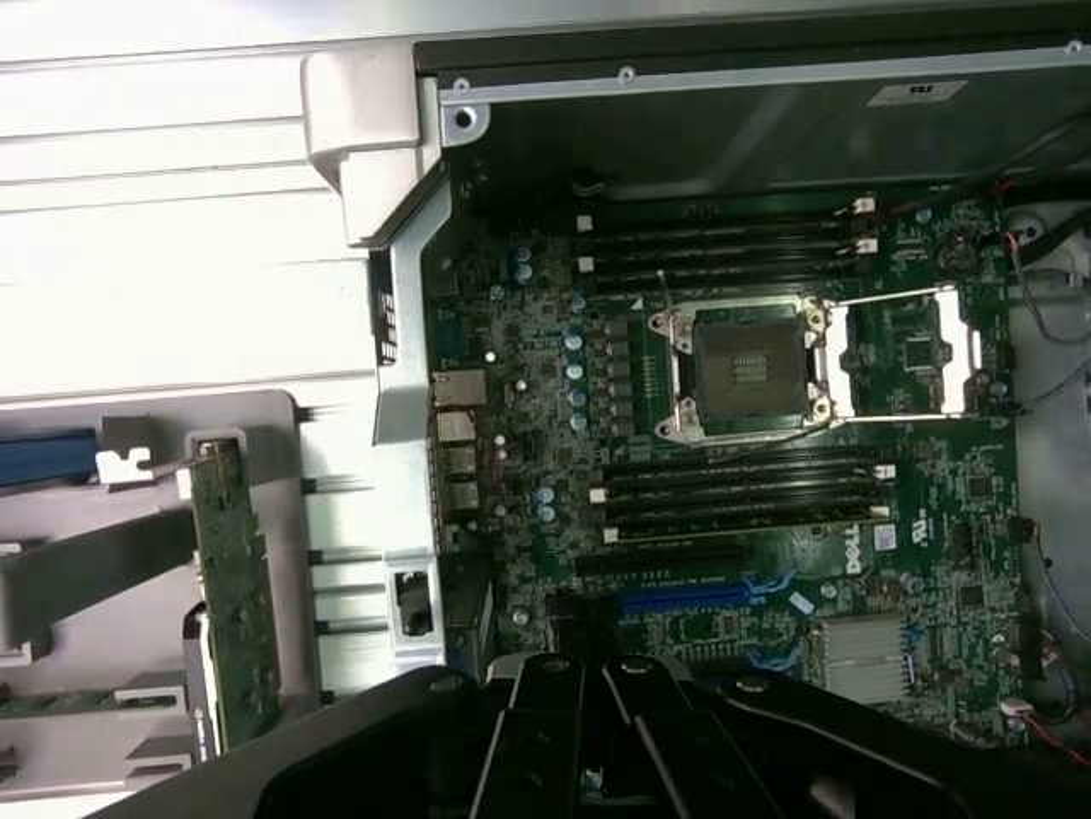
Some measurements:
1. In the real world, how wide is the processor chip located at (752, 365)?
0.057 m
